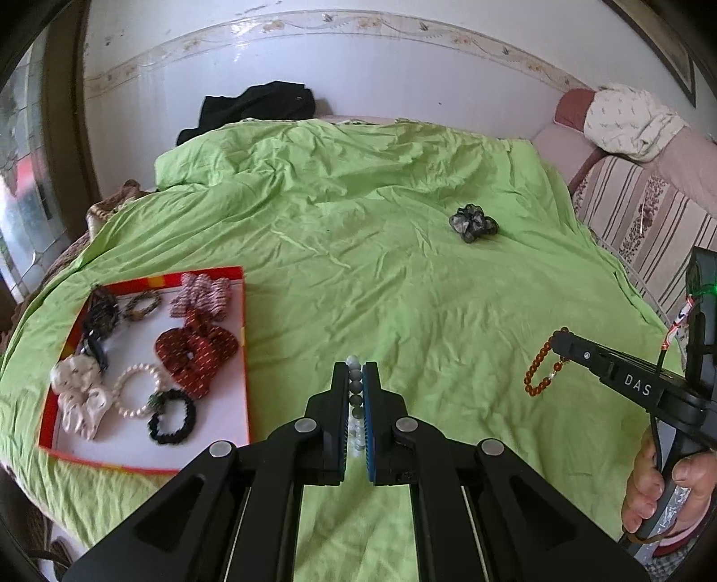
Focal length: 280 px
**Question:** Which of the spot at (245, 151) and the spot at (571, 431) is at the front, depth-wise?
A) the spot at (245, 151) B) the spot at (571, 431)
**Answer:** B

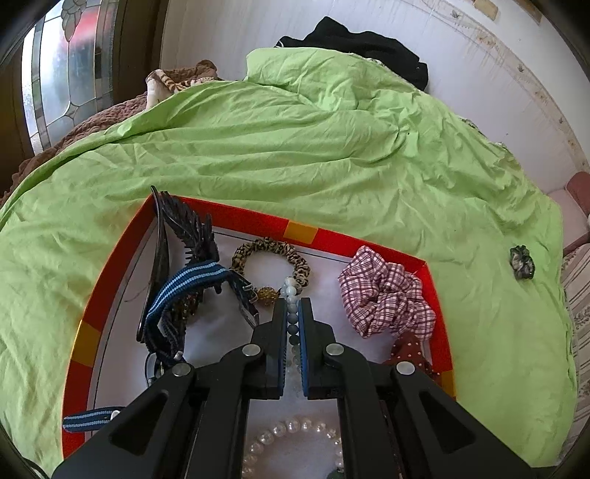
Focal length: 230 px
**Question:** Which of the spot at (197, 191) and the spot at (417, 119) is at the front, depth-wise?
A) the spot at (417, 119) B) the spot at (197, 191)
**Answer:** B

